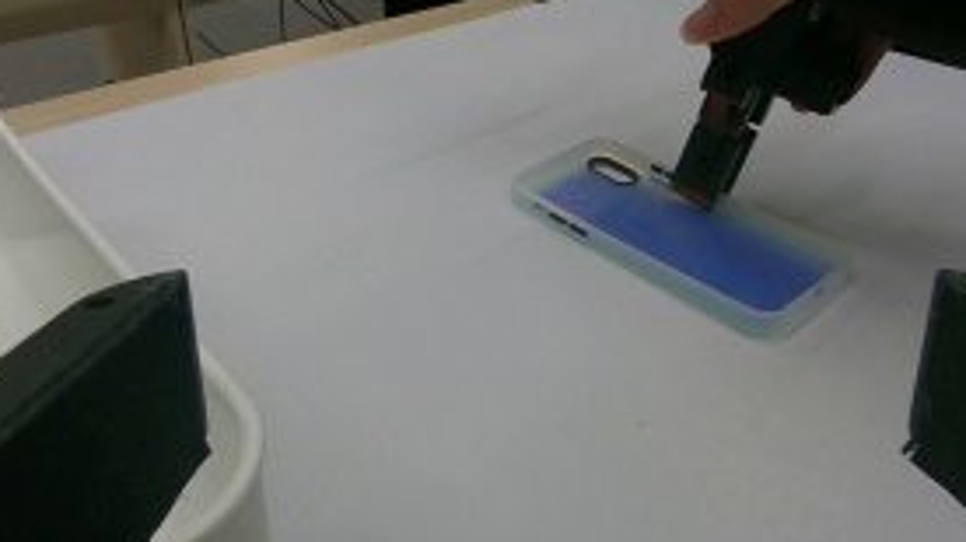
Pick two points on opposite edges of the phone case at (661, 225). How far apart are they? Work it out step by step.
True size ≈ 15.8 cm
Opposite edges: (541, 165), (823, 306)
Size in the image = √((823 - 541)² + (306 - 165)²) = 315 px
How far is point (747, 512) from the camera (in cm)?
22.7
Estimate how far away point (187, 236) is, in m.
0.337
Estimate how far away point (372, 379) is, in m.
0.267
